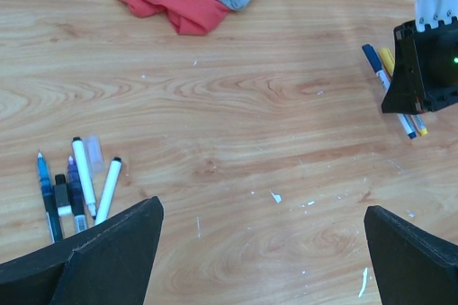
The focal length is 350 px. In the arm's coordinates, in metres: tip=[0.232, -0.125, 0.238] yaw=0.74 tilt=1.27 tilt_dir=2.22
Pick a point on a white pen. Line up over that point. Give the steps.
White pen: at (79, 150)
Where the gripper would land: (202, 264)
Gap right in the picture ≈ -0.133 m
Gap up in the picture ≈ 0.101 m
Picture right, in the arm's axes = (cos(yaw), sin(yaw)) = (cos(0.74), sin(0.74)) = (0.738, 0.674)
Picture up, in the arm's axes = (-sin(yaw), cos(yaw)) = (-0.674, 0.738)
Move = gap right · picture right + gap up · picture up = -0.133 · (0.738, 0.674) + 0.101 · (-0.674, 0.738) = (-0.166, -0.015) m
Goal = tip + move = (0.232, -0.125) + (-0.166, -0.015) = (0.066, -0.140) m
Length of the move = √((-0.166)² + (-0.015)²) = 0.167 m
Lined up already (within 0.02 m)? 0.167 ≥ 0.02, so no
